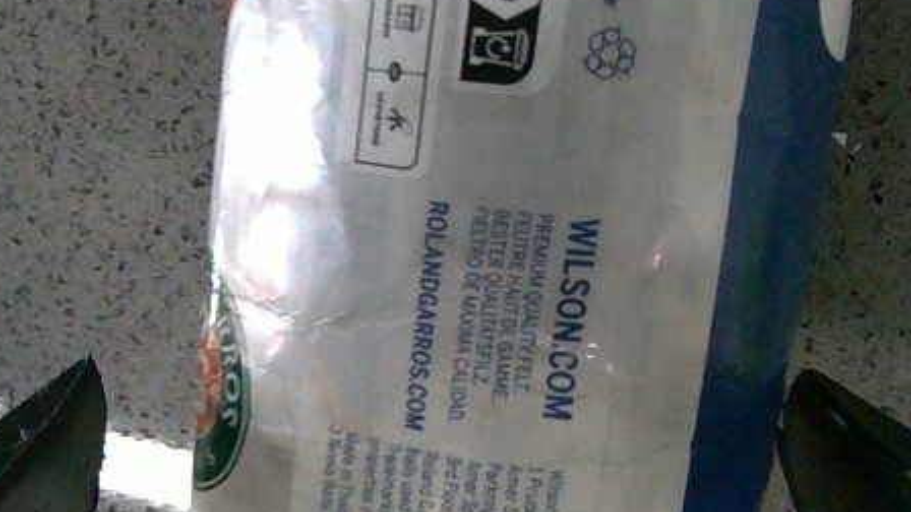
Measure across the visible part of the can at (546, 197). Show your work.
Real size ≈ 6.3 cm
Edges: (216, 165), (813, 223)
Apparent size = √((813 - 216)² + (223 - 165)²) = 600 px
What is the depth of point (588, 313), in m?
0.076
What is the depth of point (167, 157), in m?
0.164
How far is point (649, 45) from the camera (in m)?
0.072
